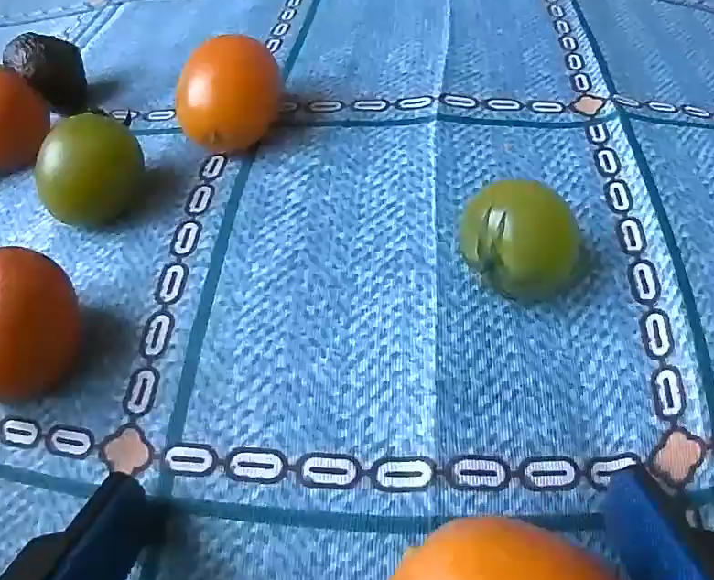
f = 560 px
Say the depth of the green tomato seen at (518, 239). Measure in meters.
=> 0.124
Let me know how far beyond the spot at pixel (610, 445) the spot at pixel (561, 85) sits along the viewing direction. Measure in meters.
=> 0.083
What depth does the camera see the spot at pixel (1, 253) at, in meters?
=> 0.119
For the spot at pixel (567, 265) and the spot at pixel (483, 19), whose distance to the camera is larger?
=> spot at pixel (483, 19)
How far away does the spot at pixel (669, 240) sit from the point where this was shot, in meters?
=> 0.142
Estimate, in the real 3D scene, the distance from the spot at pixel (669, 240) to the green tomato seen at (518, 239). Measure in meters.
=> 0.055
